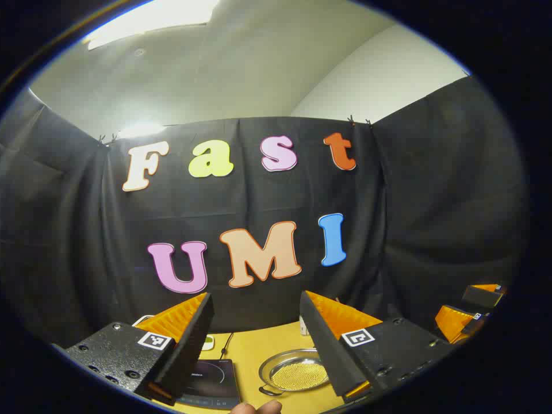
Looking at this photo, what's the depth of the yellow table at (255, 345)? Roughly is fine. Don't use digits.
sixty-one centimetres
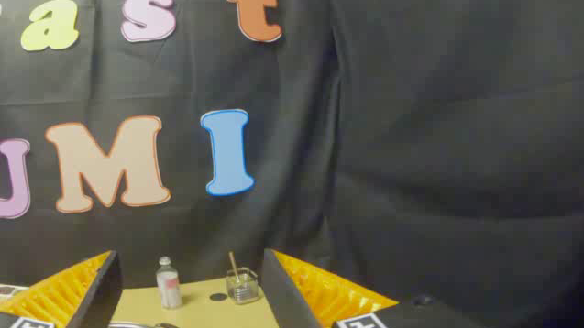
Looking at this photo, what's the depth of the small bottle at (169, 282)? Roughly is fine. Don't use digits.
seventy centimetres
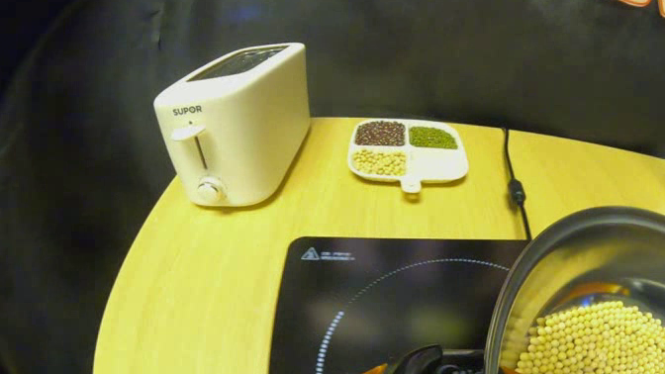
Looking at this photo, what's the depth of the toaster at (237, 123)? Roughly is fine. Don't use digits.
twenty-eight centimetres
